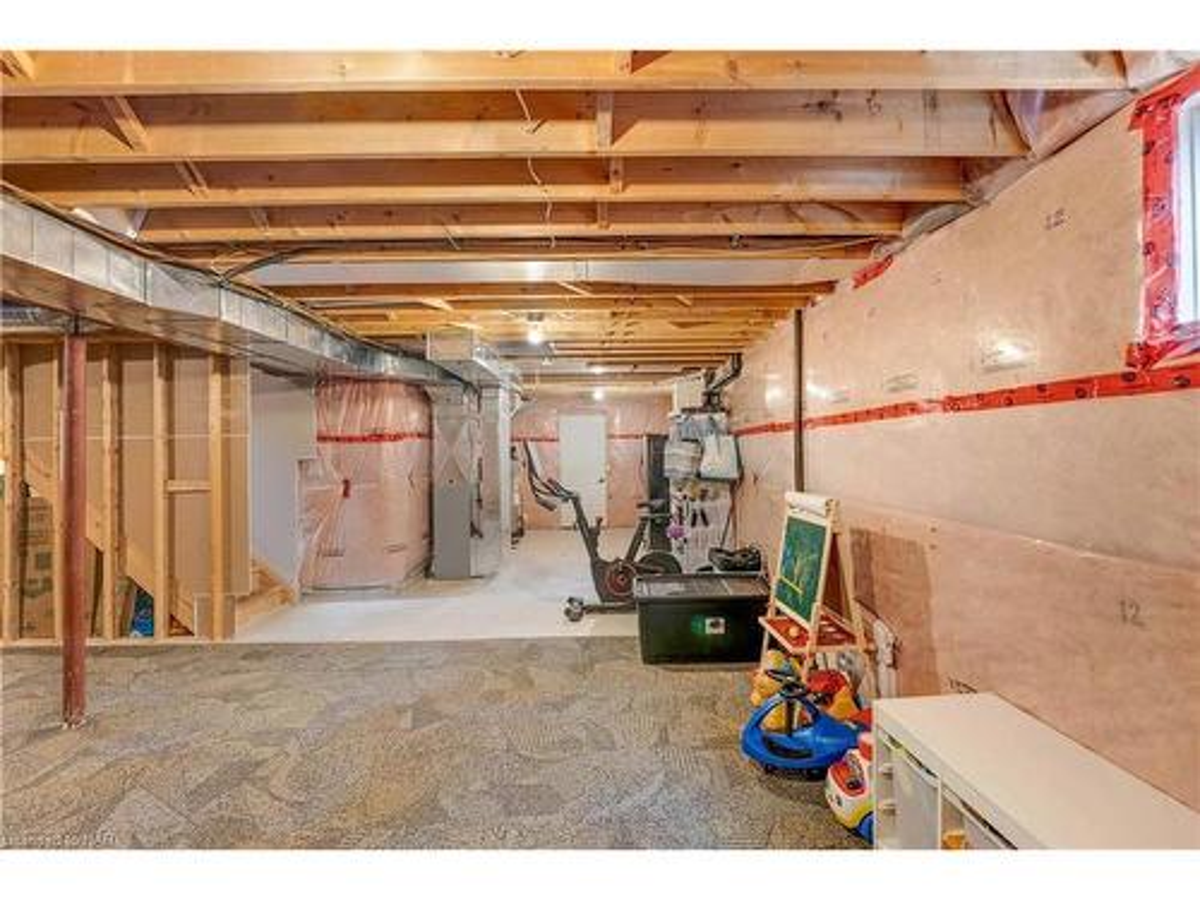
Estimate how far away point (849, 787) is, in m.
1.882
